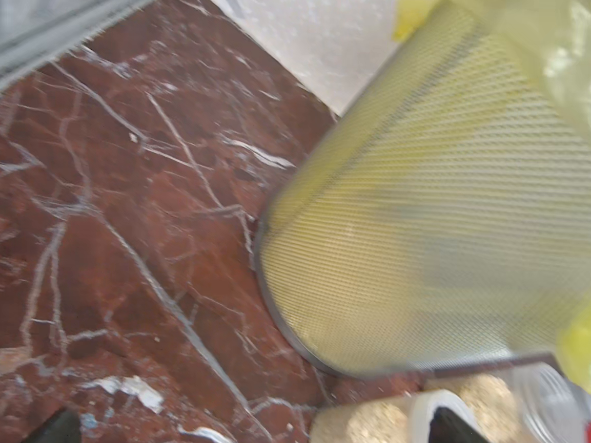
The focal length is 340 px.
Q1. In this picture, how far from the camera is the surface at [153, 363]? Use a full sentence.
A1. The camera sees the surface at [153, 363] at a depth of 0.244 m.

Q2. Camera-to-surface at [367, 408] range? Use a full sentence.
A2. The distance between the lens and the surface at [367, 408] is 0.274 m.

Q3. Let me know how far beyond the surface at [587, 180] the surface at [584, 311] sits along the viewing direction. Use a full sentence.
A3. The camera's distance to the surface at [584, 311] is greater than its distance to the surface at [587, 180] by 0.024 m.

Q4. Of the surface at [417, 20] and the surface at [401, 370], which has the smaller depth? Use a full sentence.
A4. Comparing the surface at [417, 20] with the surface at [401, 370], the nearer to the camera is the surface at [417, 20].

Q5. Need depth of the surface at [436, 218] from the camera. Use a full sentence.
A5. The camera is separated from the surface at [436, 218] by 0.212 m.

